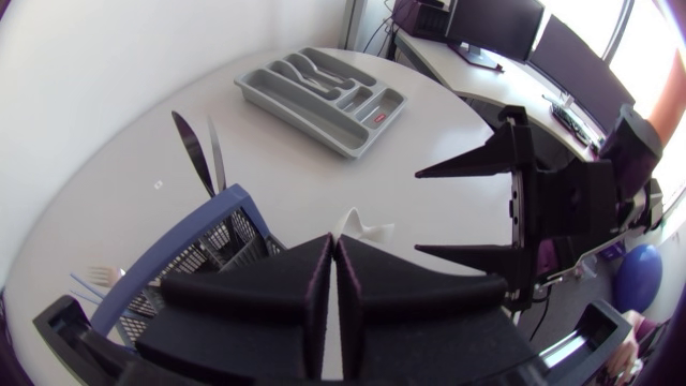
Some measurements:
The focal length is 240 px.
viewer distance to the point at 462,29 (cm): 85.2
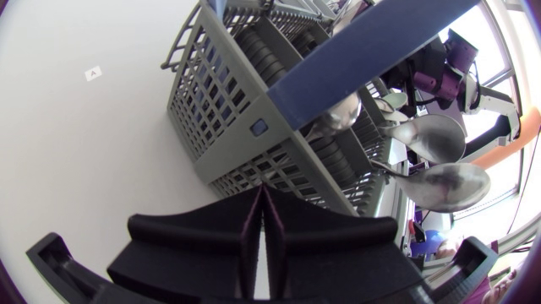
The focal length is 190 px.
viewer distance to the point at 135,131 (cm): 14.7
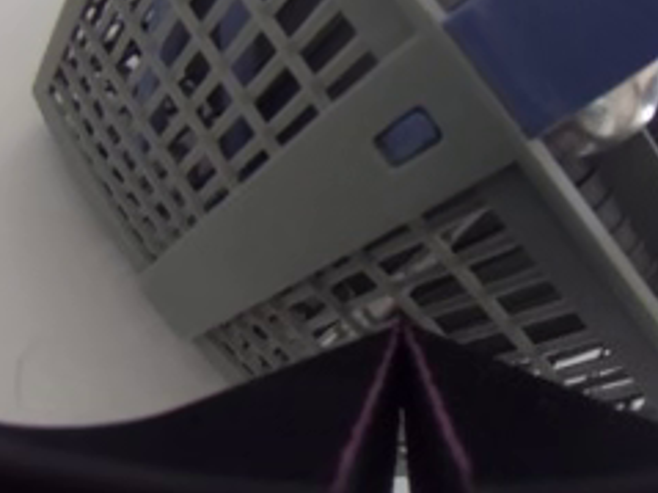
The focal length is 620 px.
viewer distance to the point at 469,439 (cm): 5.7
